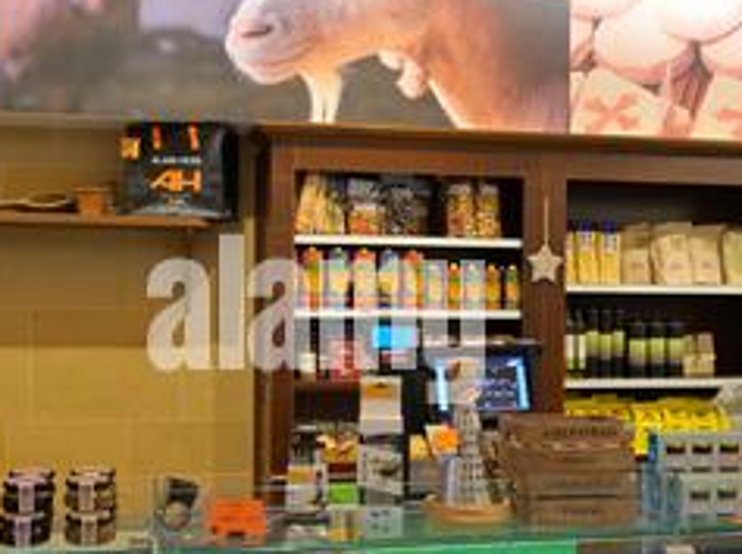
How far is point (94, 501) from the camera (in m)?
1.85
